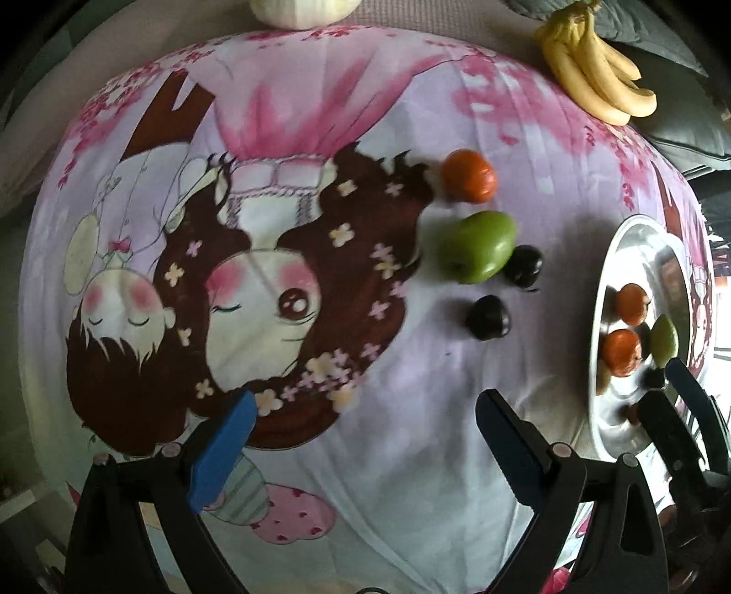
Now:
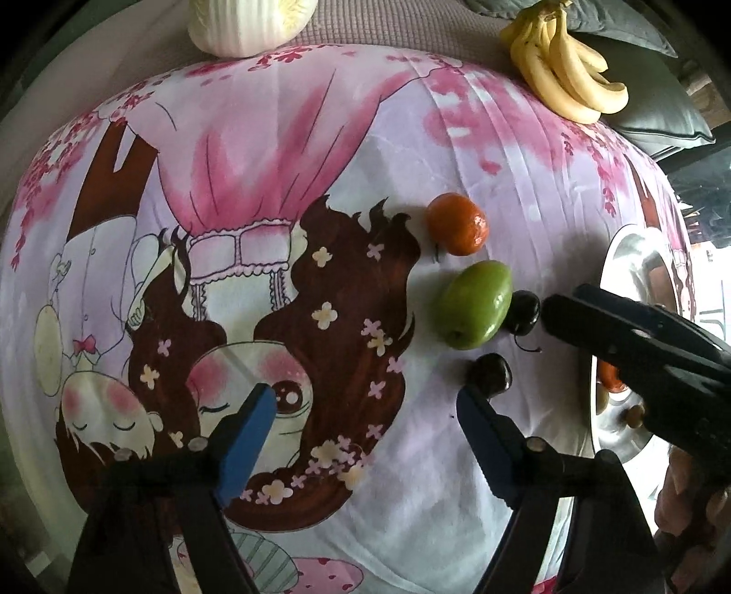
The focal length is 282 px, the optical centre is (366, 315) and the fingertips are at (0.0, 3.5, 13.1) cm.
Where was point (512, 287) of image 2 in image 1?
[517, 238]
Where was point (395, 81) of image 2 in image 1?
[430, 61]
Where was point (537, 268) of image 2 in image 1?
[545, 234]
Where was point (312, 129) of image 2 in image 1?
[351, 91]
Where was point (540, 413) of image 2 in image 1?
[539, 376]
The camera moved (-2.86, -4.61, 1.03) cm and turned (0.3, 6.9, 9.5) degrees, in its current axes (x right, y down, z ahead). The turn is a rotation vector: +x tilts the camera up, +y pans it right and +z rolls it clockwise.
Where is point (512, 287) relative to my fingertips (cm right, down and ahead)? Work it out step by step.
Same point in image 1: (517, 238)
Lens distortion: too large to triangulate
Depth by eye ~ 17.7 cm
Right of the camera ~ 10.2 cm
Down from the camera ~ -1.9 cm
Offset = (right, down, depth) - fingertips = (10.2, -1.9, 17.7) - (0.0, 3.5, 13.1) = (10.2, -5.4, 4.6) cm
Between the fingers? no
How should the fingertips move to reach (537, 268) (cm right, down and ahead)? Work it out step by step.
Same point in image 1: (545, 234)
Lens distortion: large, but it mostly cancels out here
Without the rotation = (545, 234) rotated by (-0.3, -6.9, -9.5) degrees = (486, 217)
Parallax in x = 486 - 537 = -51 px
Pixels from centre = 486 - 366 = 120 px
Depth = (focal length * move right - pixels from centre * move ahead) / parallax = (282 * (-2.86) - 120 * 1.03) / (-51) = (-806.52 - 123.6) / (-51) = -930.12 / (-51) = 18.2 cm
Right of the camera ~ 12.9 cm
Down from the camera ~ -3.5 cm
Offset = (right, down, depth) - fingertips = (12.9, -3.5, 18.2) - (0.0, 3.5, 13.1) = (12.9, -7.0, 5.1) cm
Between the fingers? no
